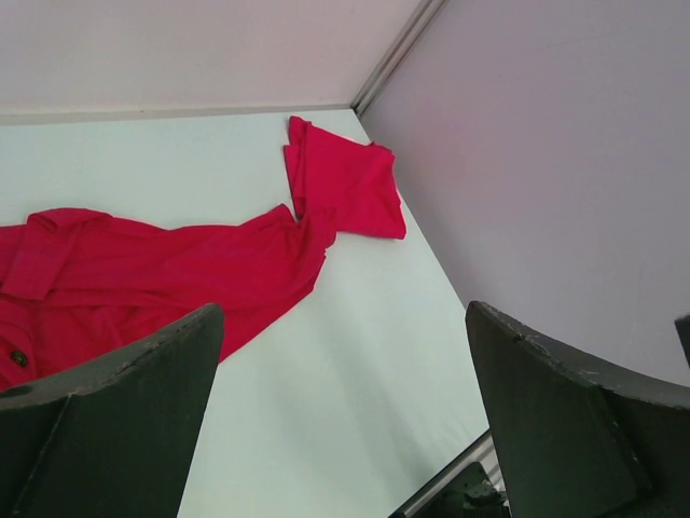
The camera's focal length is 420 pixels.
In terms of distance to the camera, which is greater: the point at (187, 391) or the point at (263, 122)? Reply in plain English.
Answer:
Out of the point at (187, 391) and the point at (263, 122), the one further from the camera is the point at (263, 122).
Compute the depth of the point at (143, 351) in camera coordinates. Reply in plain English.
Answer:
In camera coordinates, the point at (143, 351) has a depth of 98 mm.
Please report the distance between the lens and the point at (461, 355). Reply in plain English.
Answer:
The point at (461, 355) lies at roughly 783 mm from the camera.
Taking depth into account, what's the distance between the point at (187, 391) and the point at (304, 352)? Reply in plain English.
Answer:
From the point at (187, 391) to the point at (304, 352) it is 528 mm.
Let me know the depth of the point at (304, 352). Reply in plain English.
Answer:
Along the camera's viewing axis, the point at (304, 352) is 633 mm out.
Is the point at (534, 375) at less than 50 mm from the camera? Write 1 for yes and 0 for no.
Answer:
0
